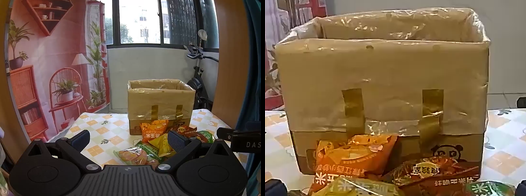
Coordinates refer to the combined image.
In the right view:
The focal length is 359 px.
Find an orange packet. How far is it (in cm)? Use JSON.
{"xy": [354, 156], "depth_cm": 47.3}
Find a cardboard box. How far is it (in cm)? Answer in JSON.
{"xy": [383, 75], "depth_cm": 48.0}
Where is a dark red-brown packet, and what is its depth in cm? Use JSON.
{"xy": [431, 173], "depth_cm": 43.2}
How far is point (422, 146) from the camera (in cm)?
51.2
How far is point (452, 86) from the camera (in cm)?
47.5
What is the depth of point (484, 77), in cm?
46.6
